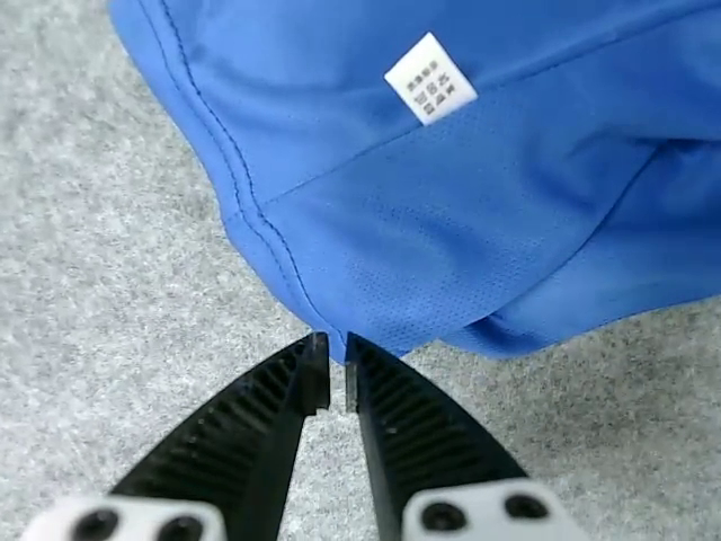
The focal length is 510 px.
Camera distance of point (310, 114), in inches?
Roughly 6.0in.
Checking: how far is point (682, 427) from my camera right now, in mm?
It's about 189mm away.
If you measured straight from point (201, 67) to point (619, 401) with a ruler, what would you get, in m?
Around 0.181m, point to point.
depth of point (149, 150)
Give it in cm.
It's 16.6cm away.
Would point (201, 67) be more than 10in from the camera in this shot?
No.
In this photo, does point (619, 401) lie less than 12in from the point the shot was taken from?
Yes.
